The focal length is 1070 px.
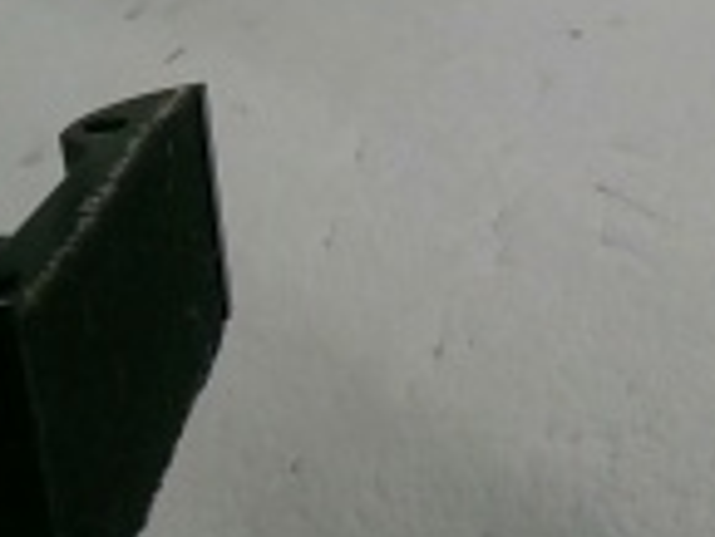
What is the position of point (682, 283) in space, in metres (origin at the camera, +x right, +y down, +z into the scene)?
(0.053, 0.002, 0.171)

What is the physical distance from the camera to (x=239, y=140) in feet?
0.633

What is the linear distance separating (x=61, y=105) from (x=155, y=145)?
10.7cm

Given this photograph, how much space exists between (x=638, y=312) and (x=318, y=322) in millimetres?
51

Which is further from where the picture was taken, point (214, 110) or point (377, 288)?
point (214, 110)

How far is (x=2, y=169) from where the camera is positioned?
19.2 centimetres

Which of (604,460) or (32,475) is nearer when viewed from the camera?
(32,475)

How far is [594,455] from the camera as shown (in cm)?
15.5

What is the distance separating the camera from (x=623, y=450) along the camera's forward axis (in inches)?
6.12

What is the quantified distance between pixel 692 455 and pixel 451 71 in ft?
0.282

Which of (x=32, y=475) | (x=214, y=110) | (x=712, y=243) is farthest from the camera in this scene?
(x=214, y=110)

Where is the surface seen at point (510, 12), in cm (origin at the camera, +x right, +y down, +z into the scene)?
(3.1, -5.1, 20.9)

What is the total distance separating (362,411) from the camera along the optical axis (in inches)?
6.36

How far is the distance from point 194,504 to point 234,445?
0.010m

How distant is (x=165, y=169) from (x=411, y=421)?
0.236 feet

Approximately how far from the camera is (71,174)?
0.095 metres

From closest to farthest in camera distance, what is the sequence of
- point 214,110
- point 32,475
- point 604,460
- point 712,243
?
point 32,475
point 604,460
point 712,243
point 214,110

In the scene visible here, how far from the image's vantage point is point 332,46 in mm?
205

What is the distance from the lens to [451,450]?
15.7cm

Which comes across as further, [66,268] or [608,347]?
[608,347]

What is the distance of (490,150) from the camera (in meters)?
0.189

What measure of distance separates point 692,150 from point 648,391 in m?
0.051

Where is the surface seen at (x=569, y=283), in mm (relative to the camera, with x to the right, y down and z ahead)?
(35, 2, 172)
